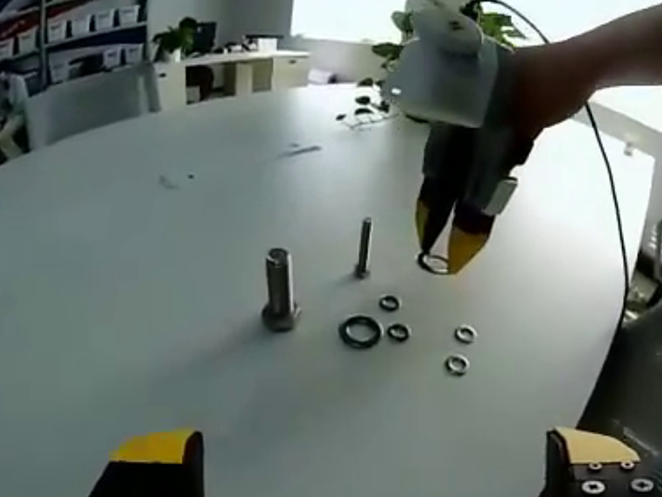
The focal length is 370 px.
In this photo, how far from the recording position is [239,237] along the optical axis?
1.337 ft

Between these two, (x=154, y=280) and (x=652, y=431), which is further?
(x=154, y=280)

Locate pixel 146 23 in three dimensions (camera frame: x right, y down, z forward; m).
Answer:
(-2.295, -2.763, 3.514)

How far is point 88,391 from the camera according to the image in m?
0.223

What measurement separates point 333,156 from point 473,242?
1.401 feet

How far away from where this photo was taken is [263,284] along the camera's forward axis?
0.341 metres

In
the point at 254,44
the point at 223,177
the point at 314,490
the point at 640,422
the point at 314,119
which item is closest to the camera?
the point at 314,490

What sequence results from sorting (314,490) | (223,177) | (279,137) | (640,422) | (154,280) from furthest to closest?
(279,137) → (223,177) → (154,280) → (640,422) → (314,490)

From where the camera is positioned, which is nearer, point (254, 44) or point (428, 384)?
point (428, 384)

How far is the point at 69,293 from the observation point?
31.2 centimetres

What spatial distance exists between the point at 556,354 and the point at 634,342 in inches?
4.15

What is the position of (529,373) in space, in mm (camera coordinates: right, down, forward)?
(162, 101, 260)

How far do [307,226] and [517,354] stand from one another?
268mm

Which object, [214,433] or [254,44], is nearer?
[214,433]

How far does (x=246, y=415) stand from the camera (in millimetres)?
225

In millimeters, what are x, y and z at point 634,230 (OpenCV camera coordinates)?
(564, -47, 524)

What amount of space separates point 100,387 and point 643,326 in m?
0.496

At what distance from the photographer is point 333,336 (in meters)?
0.291

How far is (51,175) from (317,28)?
3.552 metres

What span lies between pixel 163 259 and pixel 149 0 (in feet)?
15.611

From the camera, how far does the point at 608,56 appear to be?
0.597ft

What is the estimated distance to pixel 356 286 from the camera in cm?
34.6

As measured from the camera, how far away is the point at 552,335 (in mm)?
297
